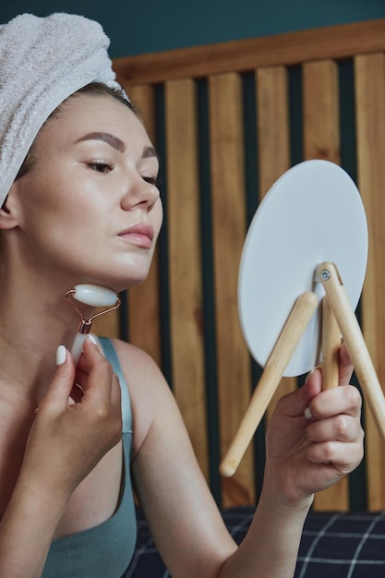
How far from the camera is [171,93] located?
2189 millimetres

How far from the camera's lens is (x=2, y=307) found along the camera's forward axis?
108 centimetres

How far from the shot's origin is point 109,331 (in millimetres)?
2285

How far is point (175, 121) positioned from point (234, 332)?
62 cm

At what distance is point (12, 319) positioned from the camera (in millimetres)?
1071

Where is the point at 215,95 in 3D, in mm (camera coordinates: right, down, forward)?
(64, -536, 2131)

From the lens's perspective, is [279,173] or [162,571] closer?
[162,571]

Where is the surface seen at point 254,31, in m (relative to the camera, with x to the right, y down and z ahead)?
(0.17, -0.72, 2.15)

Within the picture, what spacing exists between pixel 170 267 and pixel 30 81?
121 cm

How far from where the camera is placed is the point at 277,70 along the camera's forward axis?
2055mm

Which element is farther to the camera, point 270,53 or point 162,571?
point 270,53

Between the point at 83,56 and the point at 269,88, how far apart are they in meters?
1.11

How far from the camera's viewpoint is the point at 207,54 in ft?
6.95

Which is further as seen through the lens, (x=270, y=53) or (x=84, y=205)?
(x=270, y=53)

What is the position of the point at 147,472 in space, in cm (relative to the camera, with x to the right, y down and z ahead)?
(-7, 30, 125)

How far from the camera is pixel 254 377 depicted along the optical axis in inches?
85.8

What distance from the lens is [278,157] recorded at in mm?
2049

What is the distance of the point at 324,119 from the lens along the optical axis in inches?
78.8

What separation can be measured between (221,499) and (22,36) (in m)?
1.57

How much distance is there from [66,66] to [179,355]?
1255 millimetres

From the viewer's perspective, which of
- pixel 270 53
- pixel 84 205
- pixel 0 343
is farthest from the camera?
pixel 270 53

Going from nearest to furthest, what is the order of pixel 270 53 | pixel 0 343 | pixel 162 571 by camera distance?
pixel 0 343
pixel 162 571
pixel 270 53

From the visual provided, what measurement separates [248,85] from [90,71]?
1225 mm
